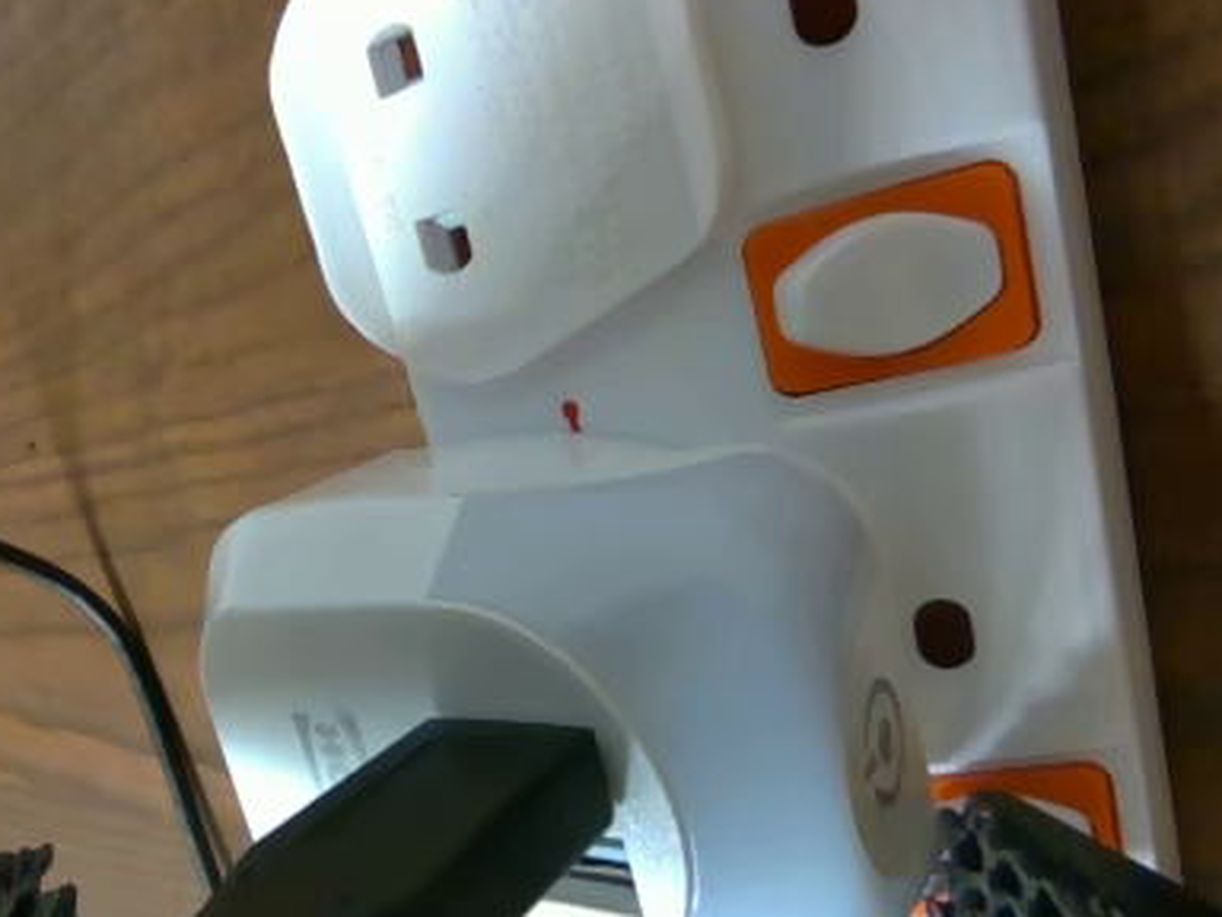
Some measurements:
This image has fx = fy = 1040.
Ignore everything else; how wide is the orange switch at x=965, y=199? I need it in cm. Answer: 1.5 cm.
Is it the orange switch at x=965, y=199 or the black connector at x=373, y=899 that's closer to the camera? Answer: The black connector.
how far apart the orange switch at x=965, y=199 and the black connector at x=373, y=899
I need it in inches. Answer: 2.8 in.
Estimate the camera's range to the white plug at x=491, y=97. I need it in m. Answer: 0.098 m.
